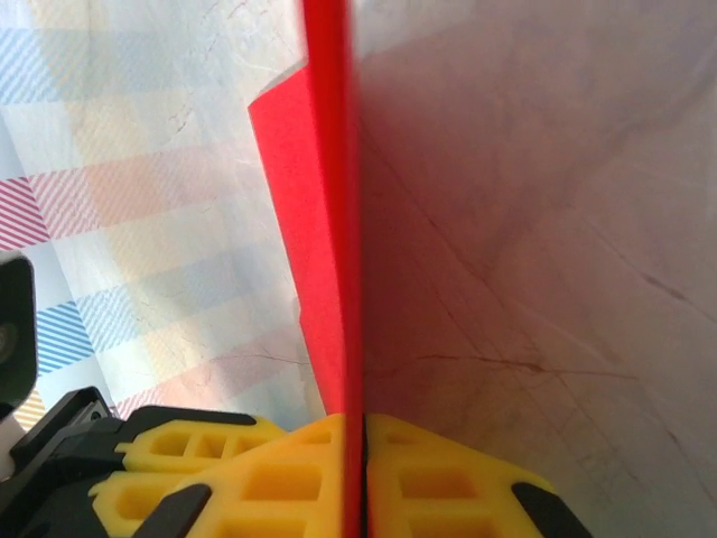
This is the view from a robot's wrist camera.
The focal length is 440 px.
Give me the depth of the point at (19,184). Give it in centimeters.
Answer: 55.3 centimeters
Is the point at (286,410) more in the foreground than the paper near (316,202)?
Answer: no
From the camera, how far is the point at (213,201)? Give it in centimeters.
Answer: 14.0 centimeters
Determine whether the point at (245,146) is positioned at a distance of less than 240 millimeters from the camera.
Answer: yes
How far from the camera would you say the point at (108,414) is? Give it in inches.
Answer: 6.5 inches
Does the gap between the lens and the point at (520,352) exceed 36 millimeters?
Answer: yes
